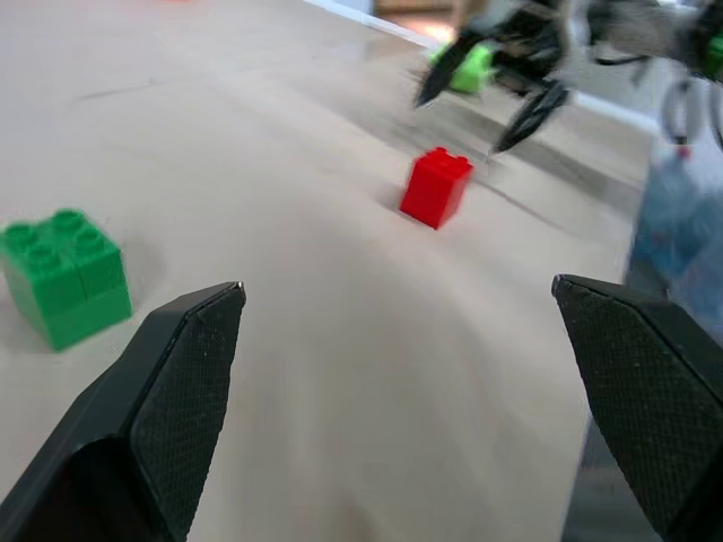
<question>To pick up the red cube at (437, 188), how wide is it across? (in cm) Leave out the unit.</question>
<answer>3.8</answer>
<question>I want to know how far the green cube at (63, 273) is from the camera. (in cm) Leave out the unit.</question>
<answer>15.6</answer>
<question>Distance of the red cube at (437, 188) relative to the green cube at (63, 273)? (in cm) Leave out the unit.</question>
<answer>20.3</answer>
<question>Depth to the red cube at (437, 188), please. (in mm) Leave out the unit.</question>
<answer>278</answer>
